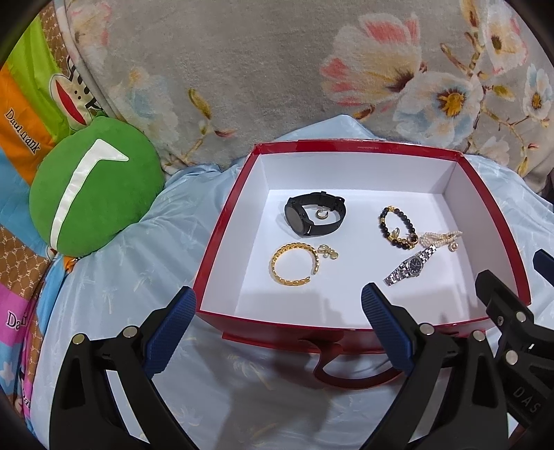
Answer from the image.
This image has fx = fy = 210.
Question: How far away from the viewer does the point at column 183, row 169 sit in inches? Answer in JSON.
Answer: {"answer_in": 18}

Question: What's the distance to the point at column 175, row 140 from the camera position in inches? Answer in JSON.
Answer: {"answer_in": 16}

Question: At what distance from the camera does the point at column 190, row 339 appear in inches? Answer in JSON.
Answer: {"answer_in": 8}

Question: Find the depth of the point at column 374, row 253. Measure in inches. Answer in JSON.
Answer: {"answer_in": 10}

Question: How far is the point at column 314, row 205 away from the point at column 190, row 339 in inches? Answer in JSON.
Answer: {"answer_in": 10}

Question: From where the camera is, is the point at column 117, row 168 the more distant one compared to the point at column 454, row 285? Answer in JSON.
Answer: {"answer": true}

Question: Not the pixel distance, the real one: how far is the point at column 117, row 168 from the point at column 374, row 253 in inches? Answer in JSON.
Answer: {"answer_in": 19}

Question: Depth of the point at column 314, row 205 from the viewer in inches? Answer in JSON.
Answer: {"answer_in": 12}

